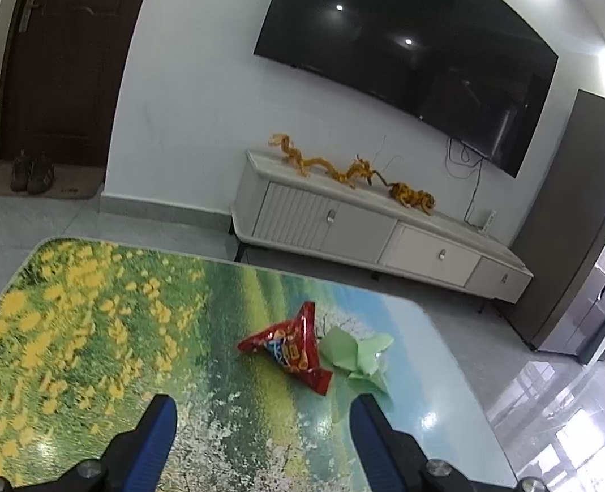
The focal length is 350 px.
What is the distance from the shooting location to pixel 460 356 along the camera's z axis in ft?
4.659

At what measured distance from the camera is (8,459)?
0.139 meters

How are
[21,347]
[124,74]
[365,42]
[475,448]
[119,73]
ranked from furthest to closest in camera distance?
[119,73] → [365,42] → [124,74] → [475,448] → [21,347]

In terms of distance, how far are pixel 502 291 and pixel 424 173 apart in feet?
2.873

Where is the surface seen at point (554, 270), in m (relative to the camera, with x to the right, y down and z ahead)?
(1.600, 0.070, 1.773)

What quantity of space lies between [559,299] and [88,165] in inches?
118.01

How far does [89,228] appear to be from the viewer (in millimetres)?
1266

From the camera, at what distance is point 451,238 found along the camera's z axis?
62.99 inches

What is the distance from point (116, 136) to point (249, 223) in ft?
2.314

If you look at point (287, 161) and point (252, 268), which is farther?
point (287, 161)

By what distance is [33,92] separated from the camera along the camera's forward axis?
1489 millimetres

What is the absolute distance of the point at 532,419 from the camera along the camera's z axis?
3.904ft

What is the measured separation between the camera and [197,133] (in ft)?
4.535

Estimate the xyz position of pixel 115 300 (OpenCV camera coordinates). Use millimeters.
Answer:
(-196, 53, 326)

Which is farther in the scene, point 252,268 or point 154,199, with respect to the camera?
point 154,199

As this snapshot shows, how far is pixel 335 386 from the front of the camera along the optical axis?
331 mm

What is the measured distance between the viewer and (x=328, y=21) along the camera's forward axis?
119.6cm

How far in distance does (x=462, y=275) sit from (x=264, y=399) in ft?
5.596

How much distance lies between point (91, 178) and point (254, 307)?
1762mm

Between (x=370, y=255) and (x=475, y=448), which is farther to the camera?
(x=370, y=255)

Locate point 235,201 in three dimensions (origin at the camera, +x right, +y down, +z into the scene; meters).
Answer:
(-0.302, -0.209, 1.566)

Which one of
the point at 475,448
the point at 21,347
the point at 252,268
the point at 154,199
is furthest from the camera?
the point at 154,199

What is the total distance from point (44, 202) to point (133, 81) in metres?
0.722
